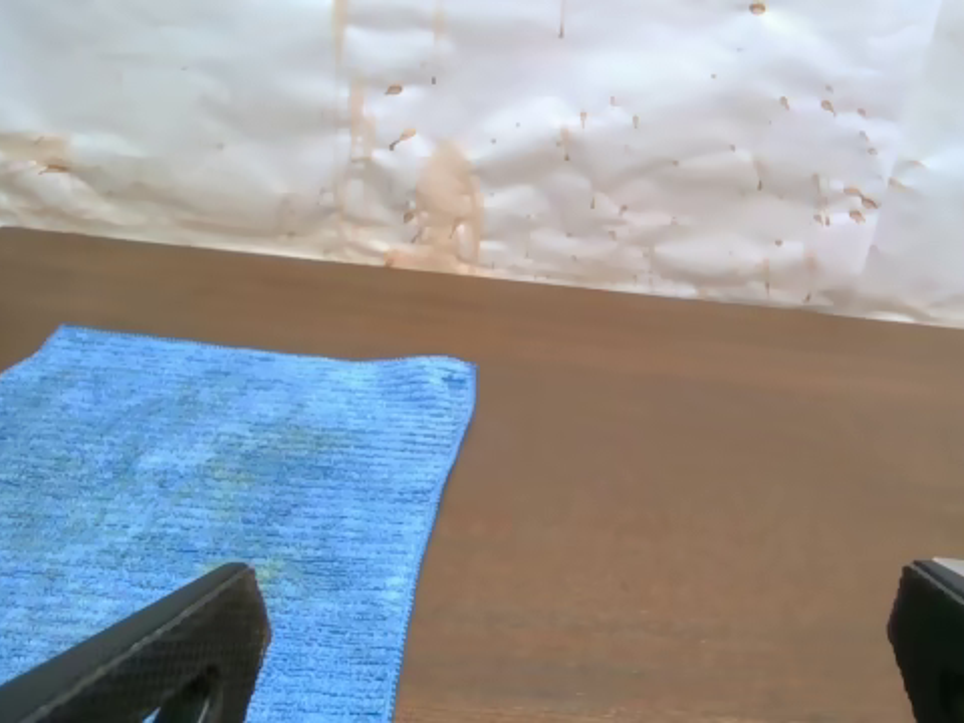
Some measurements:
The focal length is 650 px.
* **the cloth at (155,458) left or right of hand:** left
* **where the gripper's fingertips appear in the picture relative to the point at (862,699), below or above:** above
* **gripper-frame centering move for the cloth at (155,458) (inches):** 9.2 left, 5.1 down
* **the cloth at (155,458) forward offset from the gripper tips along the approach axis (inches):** 8.1
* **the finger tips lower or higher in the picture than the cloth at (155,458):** lower
